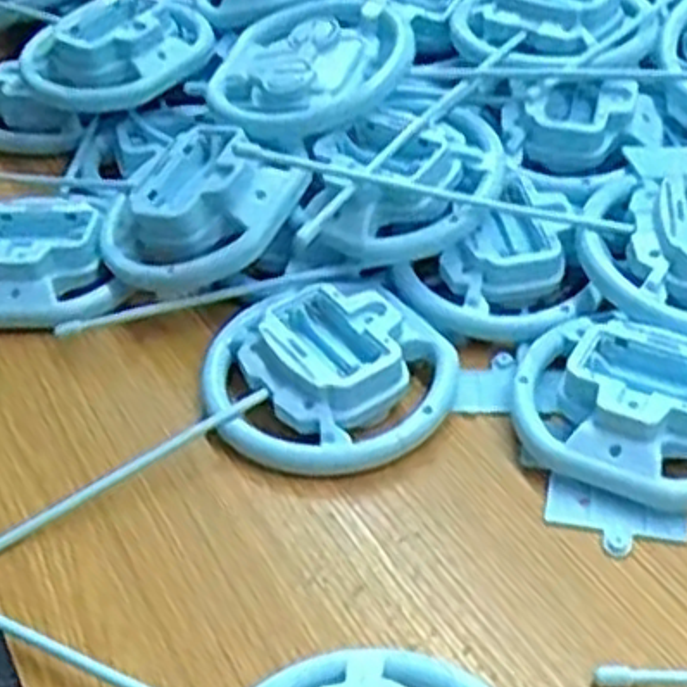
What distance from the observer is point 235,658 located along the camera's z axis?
336 millimetres

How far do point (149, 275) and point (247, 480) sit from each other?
13.4cm

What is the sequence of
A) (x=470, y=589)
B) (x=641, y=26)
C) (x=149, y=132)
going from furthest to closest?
(x=149, y=132)
(x=641, y=26)
(x=470, y=589)

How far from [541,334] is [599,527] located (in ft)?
0.349

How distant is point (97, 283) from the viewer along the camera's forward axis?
1.661ft

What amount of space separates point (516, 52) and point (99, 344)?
25.9cm

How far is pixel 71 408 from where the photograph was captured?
1.488ft

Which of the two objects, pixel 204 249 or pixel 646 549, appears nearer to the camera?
pixel 646 549

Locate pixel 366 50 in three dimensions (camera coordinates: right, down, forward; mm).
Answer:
(12, -153, 536)

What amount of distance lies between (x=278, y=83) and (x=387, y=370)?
0.605 ft

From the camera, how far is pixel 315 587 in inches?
14.09

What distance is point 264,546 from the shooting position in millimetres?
374

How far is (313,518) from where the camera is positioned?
1.266 feet

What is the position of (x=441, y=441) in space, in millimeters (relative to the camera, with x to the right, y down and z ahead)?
(40, 40, 413)

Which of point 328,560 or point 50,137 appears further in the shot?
point 50,137

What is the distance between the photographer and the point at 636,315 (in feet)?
1.403

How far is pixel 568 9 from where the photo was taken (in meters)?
0.521

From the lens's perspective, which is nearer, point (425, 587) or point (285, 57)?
point (425, 587)

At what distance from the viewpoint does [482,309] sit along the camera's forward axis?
45.9 cm

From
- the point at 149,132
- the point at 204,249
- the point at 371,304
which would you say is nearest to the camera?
the point at 371,304

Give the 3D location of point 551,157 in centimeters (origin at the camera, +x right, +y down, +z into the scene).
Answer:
(10.8, -9.7, 52.7)

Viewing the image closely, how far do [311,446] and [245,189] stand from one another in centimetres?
14.0

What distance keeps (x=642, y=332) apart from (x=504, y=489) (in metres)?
0.088
